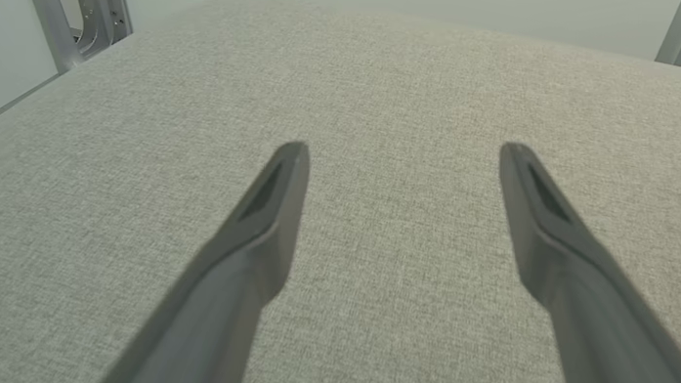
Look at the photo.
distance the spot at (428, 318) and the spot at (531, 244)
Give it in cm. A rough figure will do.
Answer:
12
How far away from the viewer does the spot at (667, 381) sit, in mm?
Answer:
60
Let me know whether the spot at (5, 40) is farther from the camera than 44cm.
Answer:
Yes
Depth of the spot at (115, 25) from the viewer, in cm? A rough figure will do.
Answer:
84
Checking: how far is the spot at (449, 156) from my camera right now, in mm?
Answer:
266
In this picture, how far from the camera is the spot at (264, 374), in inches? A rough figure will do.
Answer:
7
